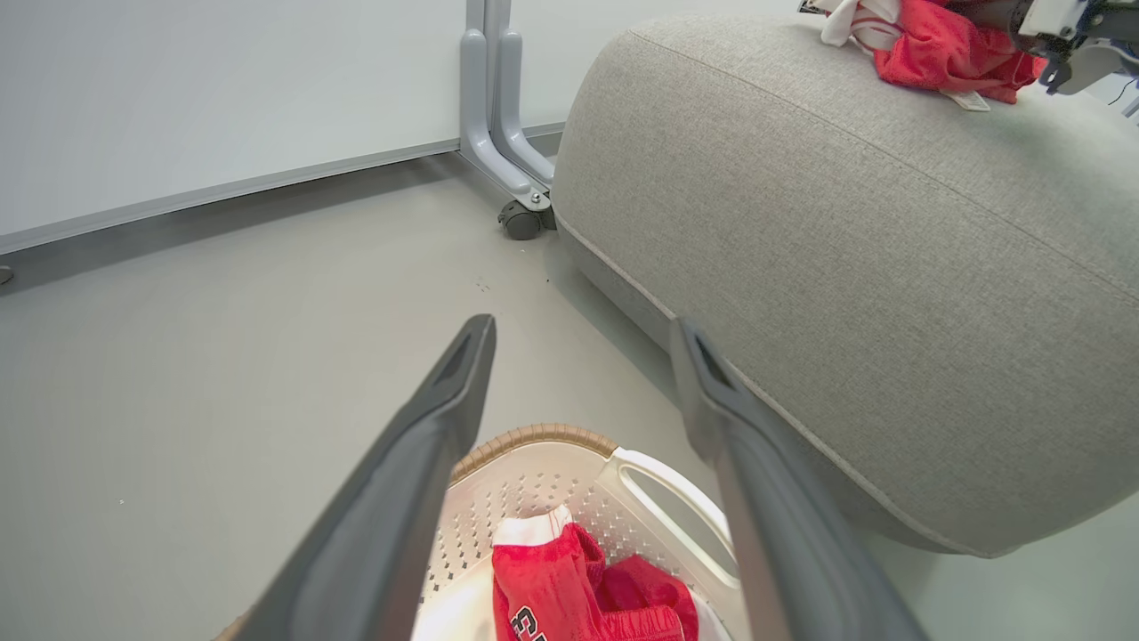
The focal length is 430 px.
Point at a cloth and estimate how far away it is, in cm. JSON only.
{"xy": [567, 599], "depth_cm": 27.5}
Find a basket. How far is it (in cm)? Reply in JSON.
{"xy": [547, 466], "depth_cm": 31.3}
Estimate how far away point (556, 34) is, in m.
0.70
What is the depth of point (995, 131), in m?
0.30
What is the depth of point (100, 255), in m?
0.50
